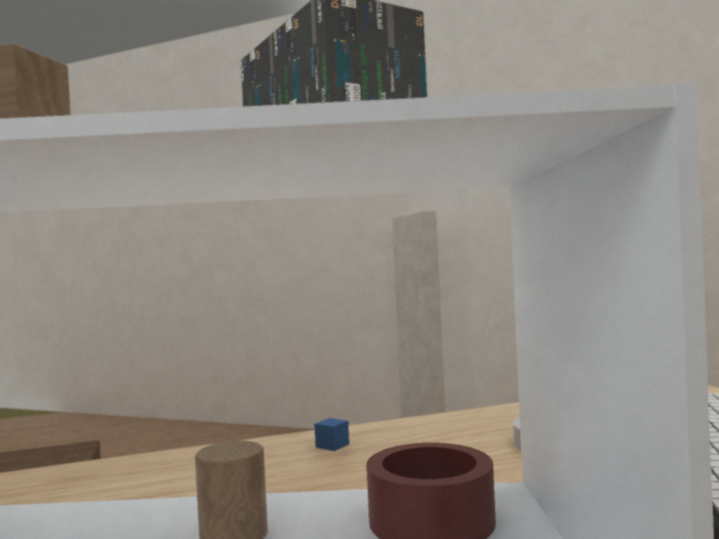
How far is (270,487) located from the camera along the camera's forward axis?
1.955 ft

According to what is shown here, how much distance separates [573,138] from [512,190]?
8.64 inches

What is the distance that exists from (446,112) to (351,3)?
0.123m

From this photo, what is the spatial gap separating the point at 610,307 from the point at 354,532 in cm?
27.0

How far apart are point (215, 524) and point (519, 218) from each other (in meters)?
0.350

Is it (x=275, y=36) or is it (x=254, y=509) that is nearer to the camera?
(x=275, y=36)

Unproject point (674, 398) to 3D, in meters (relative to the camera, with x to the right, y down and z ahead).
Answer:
(0.143, 0.058, 0.270)

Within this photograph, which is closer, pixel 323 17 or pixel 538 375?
pixel 323 17

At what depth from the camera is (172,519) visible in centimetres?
50.8

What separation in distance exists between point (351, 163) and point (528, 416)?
0.955 ft

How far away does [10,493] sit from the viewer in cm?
61.3

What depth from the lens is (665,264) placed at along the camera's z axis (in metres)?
0.273

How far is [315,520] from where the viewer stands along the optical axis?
49.3 cm

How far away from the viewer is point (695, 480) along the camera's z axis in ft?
0.854

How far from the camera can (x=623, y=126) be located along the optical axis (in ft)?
0.965

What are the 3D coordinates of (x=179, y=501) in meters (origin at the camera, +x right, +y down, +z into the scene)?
(-0.165, 0.213, 0.547)

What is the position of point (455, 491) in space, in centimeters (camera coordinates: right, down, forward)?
(6.9, 16.1, 43.3)

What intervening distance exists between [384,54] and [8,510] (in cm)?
52.0

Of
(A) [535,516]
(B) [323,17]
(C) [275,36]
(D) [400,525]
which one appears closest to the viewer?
(B) [323,17]

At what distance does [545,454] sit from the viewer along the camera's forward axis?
0.475m

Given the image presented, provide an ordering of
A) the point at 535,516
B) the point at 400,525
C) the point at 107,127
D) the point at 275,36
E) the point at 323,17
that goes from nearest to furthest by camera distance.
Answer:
the point at 107,127 < the point at 323,17 < the point at 275,36 < the point at 400,525 < the point at 535,516

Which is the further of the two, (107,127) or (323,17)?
(323,17)

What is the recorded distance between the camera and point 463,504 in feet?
1.426
